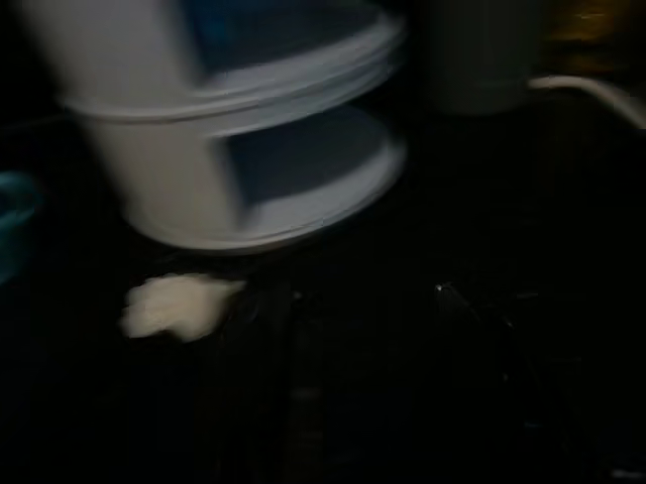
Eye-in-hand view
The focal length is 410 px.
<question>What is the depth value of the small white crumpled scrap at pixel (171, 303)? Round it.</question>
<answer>0.25 meters.</answer>
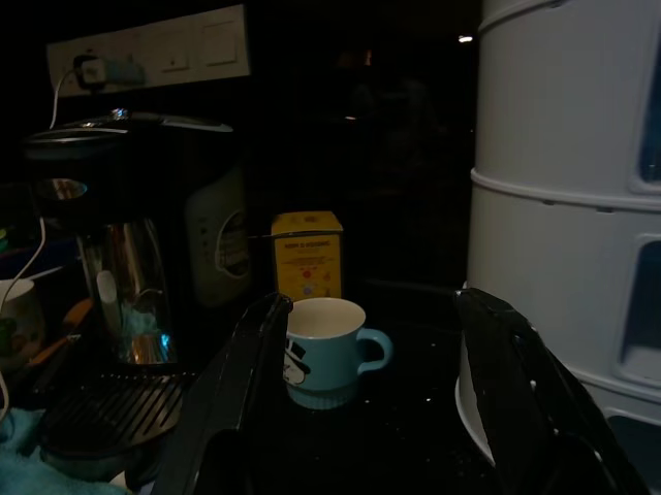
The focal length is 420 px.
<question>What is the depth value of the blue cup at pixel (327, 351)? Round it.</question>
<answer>0.37 meters.</answer>
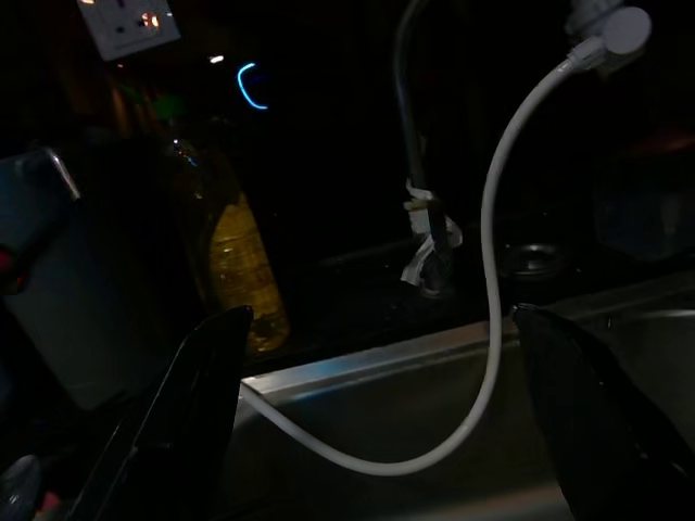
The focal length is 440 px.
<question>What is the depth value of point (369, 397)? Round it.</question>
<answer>0.42 meters.</answer>
